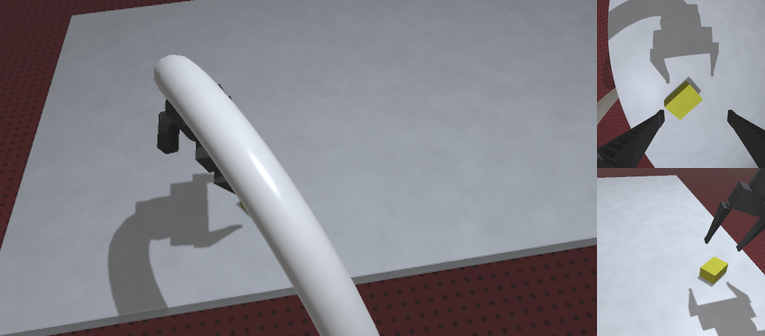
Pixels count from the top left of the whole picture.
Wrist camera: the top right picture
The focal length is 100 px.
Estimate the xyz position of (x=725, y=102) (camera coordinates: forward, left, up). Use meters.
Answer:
(0.314, -0.144, -0.062)

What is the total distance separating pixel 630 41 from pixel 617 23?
6.3 centimetres

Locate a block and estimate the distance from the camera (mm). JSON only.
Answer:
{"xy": [682, 100], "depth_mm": 241}

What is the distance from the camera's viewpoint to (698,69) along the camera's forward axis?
267mm

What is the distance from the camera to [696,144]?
336mm

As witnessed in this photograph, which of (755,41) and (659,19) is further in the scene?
(755,41)

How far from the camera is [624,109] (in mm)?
253

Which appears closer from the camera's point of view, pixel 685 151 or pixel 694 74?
pixel 694 74

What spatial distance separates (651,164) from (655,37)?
1.71 metres

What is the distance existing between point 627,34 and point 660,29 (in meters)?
0.08

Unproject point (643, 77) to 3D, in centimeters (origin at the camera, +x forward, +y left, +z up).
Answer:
(24.4, 9.2, 1.5)

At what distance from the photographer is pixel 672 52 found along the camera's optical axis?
24.3cm

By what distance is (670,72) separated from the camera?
25.5 centimetres

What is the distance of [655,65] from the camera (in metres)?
0.24

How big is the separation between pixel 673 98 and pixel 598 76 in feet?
3.29

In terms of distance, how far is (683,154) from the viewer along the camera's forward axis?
1.108 ft

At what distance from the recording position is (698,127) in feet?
1.04
